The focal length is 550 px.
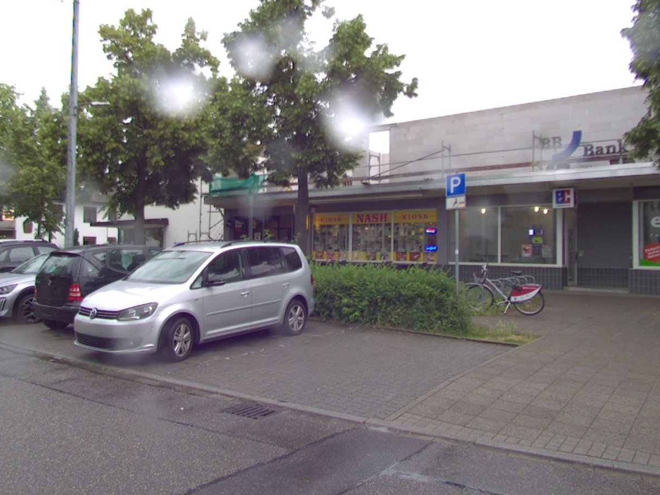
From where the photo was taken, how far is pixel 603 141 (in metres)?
18.2

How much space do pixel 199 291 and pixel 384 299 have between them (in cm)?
417

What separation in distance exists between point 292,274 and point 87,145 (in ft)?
44.1

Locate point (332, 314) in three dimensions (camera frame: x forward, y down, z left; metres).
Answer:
(11.37, 1.34, -0.03)

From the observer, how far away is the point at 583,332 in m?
10.4

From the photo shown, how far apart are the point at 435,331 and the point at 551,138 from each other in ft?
38.1

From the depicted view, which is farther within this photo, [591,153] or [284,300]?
[591,153]

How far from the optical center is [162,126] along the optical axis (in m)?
19.9

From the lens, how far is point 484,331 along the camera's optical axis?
10199 mm

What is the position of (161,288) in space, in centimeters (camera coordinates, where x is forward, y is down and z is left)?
(747, 55, 234)

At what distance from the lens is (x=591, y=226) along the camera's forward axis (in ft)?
66.1

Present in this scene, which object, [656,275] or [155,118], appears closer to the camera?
[656,275]

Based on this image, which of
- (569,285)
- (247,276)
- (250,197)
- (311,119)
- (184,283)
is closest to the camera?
(184,283)

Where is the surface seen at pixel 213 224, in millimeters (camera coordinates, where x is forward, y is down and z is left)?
(33740, -1393, 7292)

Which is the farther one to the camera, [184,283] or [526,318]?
[526,318]

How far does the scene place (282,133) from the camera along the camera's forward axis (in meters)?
16.8

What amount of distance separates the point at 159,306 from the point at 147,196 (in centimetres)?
1660

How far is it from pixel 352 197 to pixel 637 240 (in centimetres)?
980

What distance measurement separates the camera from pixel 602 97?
18249 millimetres

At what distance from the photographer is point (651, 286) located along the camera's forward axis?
1777 centimetres

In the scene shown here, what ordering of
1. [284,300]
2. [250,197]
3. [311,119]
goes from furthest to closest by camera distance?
[250,197] > [311,119] > [284,300]

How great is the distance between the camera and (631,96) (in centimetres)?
1780

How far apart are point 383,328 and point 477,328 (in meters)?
1.67
